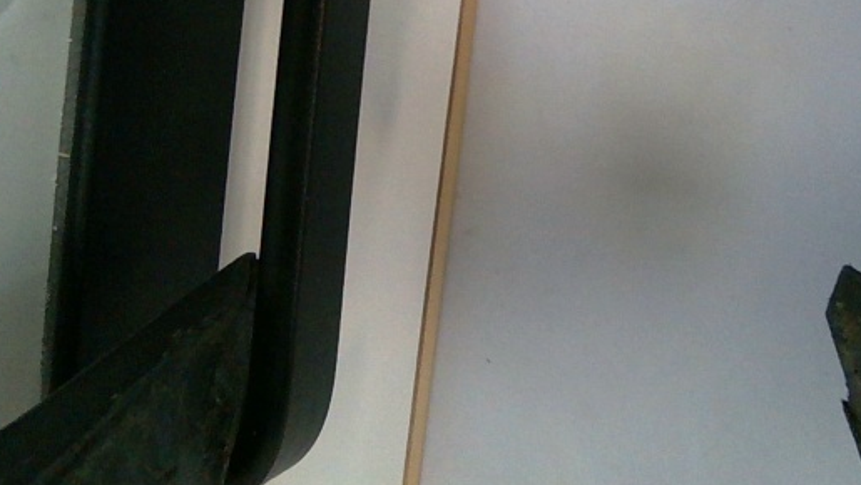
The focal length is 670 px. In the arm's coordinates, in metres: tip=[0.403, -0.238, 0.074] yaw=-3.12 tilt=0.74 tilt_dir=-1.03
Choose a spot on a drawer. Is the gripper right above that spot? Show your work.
Drawer: pixel (0, 250)
Where the gripper would land: (670, 262)
Gap right in the image ≈ -0.062 m
Gap up in the image ≈ 0.006 m
Image right, in the arm's axes = (cos(yaw), sin(yaw)) = (cos(-3.12), sin(-3.12)) = (-1.000, -0.022)
Image up, in the arm's axes = (-sin(yaw), cos(yaw)) = (0.022, -1.000)
Move = gap right * image right + gap up * image up = -0.062 * (-1.000, -0.022) + 0.006 * (0.022, -1.000) = (0.062, -0.005) m
Target = tip + move = (0.403, -0.238) + (0.062, -0.005) = (0.465, -0.243) m
Length of the move = sqrt(0.062^2 + (-0.005)^2) = 0.062 m
Lined up (within 0.02 m)? 0.062 >= 0.02, so no
